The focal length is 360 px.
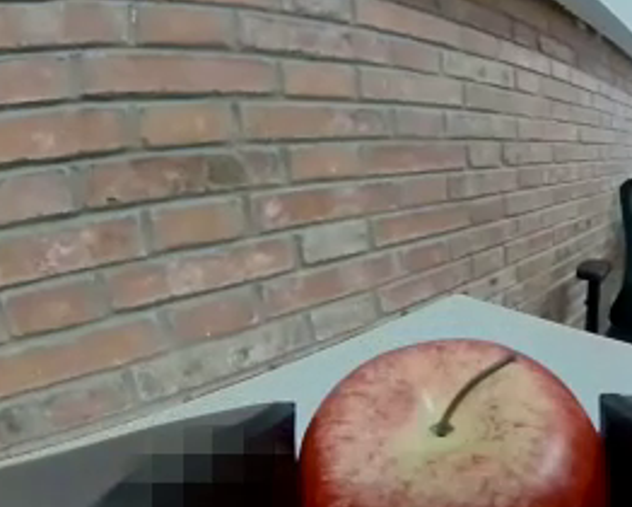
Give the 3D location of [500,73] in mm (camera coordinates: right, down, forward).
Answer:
(362, -386, 642)

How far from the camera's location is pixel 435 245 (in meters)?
0.625

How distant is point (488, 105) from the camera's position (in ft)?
2.092

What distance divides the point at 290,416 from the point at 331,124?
0.475 m

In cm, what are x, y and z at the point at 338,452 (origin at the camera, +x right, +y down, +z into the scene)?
(0.3, 3.9, 6.8)

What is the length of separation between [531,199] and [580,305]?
0.536 m

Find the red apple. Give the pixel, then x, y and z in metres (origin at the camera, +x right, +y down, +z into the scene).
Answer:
[457, 469], at (0.022, 0.039, 0.056)

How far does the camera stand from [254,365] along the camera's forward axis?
0.505m

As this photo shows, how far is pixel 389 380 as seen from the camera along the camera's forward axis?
0.249 feet

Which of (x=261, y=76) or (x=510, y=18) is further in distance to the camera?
(x=510, y=18)

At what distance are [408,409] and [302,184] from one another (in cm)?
45.2

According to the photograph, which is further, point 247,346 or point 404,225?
point 404,225

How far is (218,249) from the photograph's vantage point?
1.527ft

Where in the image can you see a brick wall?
[47, 109]

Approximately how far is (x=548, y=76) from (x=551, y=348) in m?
0.721

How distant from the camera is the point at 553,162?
2.573ft

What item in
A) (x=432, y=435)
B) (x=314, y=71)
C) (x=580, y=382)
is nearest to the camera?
(x=432, y=435)

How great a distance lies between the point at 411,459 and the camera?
0.197 feet

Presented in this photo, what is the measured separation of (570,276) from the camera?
3.025ft
